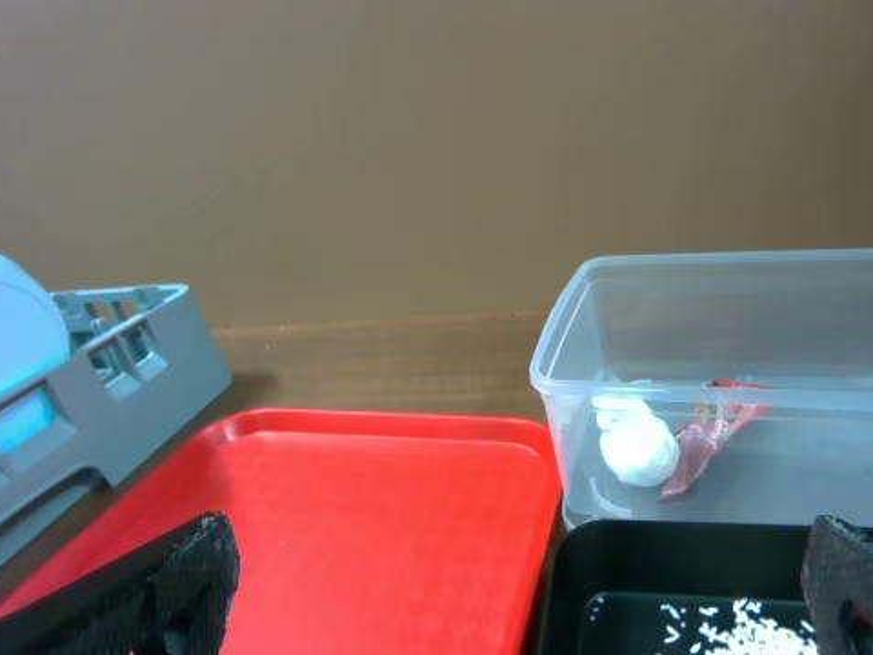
Prompt: Work out how far the white tissue at pixel <637, 443> is from the camera's viewpoint. I need it in centimeters.
Response: about 29.9 cm

Prompt: To pick up the white tissue at pixel <637, 443>, how wide is it across? I need it in centimeters.
Response: about 3.8 cm

Prompt: How far into the scene is the black tray, counting from the camera? I need it in centimeters.
Response: about 28.7 cm

